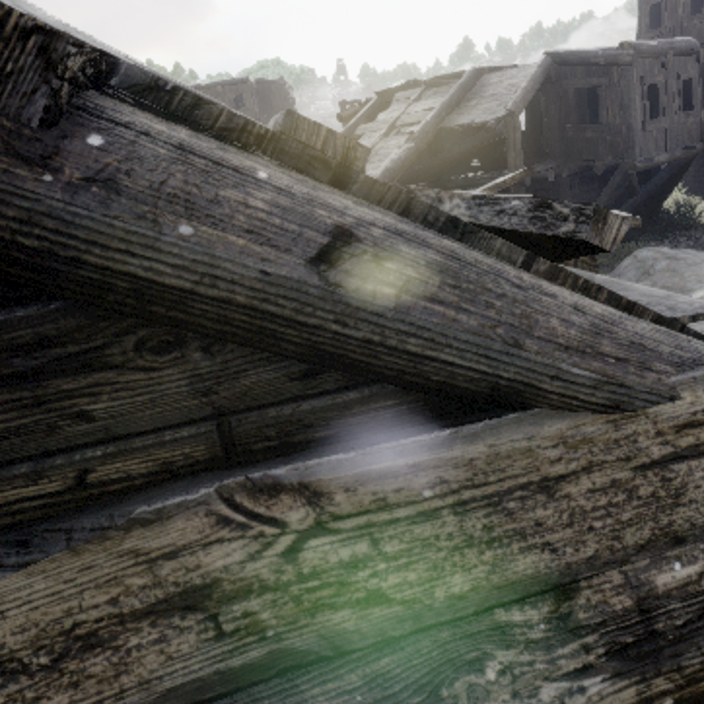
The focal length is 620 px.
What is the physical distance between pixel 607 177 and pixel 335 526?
69.3 ft

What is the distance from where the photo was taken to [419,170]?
62.5 feet

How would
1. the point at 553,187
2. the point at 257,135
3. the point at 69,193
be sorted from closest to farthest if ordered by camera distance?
the point at 69,193, the point at 257,135, the point at 553,187

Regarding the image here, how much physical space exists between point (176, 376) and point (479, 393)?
61 centimetres

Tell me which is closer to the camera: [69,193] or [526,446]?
[69,193]

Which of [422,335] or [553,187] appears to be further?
[553,187]

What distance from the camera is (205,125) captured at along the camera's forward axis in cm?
118

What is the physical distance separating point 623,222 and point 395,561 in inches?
56.1

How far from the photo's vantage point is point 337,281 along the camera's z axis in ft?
3.67

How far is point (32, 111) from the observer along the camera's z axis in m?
0.85

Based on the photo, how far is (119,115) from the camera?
1.02 m

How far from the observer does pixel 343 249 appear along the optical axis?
3.70ft

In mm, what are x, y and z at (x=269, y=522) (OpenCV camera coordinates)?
(-161, 336, 1242)

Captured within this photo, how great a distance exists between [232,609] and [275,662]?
0.15m

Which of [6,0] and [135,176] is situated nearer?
[135,176]

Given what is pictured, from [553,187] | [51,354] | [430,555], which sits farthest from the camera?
[553,187]

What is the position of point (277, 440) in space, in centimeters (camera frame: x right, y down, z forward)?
(-15, 18, 128)

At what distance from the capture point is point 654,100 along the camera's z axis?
56.1ft

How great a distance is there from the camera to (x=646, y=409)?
1.40 metres

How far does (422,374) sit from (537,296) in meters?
0.31

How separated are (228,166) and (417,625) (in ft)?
3.28

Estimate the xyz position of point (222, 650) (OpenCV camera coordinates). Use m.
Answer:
(-0.25, 0.59, 1.25)

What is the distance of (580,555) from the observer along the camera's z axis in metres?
1.39
